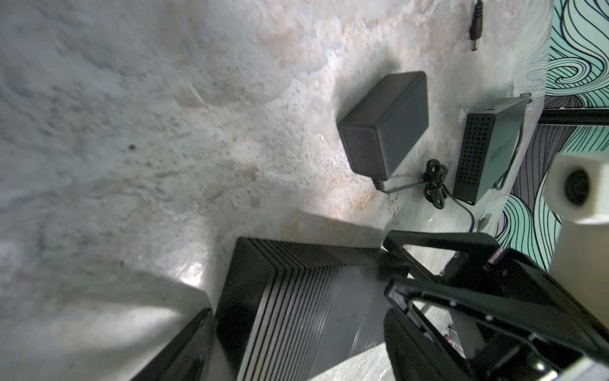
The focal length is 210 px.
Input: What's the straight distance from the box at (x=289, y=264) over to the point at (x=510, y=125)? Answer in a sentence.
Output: Measured point to point, the box at (x=289, y=264) and the point at (x=510, y=125) are 35.3 centimetres apart.
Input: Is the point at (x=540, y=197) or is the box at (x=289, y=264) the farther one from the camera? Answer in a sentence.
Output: Given the point at (x=540, y=197) and the box at (x=289, y=264), the farther one from the lens is the point at (x=540, y=197).
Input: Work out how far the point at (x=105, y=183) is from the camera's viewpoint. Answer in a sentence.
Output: Seen from the camera, the point at (x=105, y=183) lies at a depth of 6.5 centimetres.
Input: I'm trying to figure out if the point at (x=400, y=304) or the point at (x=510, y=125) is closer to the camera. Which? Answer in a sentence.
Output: In this photo, of the point at (x=400, y=304) and the point at (x=510, y=125), the one closer to the camera is the point at (x=400, y=304).
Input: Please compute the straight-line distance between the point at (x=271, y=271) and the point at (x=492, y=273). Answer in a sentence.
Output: Taking depth into account, the point at (x=271, y=271) and the point at (x=492, y=273) are 18.1 centimetres apart.
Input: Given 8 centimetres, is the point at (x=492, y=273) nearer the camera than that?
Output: no
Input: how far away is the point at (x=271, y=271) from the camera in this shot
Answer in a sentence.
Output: The depth at the point at (x=271, y=271) is 8.0 centimetres.
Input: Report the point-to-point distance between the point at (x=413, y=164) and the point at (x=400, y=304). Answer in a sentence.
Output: The vector from the point at (x=413, y=164) to the point at (x=400, y=304) has a length of 11.3 centimetres.
